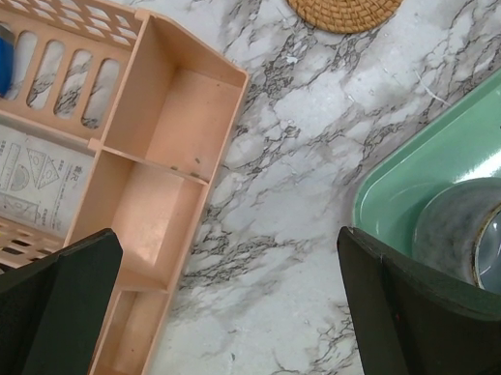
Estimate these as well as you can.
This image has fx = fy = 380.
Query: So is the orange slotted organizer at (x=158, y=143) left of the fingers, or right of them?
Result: left
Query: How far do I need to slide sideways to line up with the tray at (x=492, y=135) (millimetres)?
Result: 204 to the right
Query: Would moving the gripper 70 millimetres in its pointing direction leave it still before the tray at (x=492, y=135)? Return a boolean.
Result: True
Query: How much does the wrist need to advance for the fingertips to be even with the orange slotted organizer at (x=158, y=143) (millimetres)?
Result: 142
